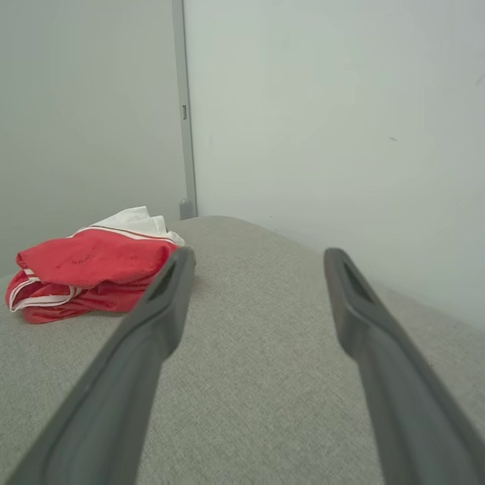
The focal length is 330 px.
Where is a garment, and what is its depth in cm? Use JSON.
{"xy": [86, 267], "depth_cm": 33.2}
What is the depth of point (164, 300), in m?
0.083
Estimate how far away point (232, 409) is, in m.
0.256
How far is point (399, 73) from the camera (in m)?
0.490
